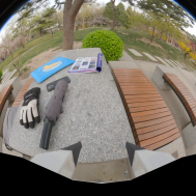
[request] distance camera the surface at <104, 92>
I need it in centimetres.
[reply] It's about 44.1cm away.
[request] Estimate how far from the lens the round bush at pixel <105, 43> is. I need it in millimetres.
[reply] Estimated at 1672mm.
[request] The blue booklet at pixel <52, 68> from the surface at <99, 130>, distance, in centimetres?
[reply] Straight line: 56.1cm.
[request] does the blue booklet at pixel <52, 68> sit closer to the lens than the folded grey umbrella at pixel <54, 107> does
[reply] No
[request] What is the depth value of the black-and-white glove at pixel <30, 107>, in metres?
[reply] Approximately 0.319m.
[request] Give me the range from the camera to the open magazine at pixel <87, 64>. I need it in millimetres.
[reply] Depth: 641mm.
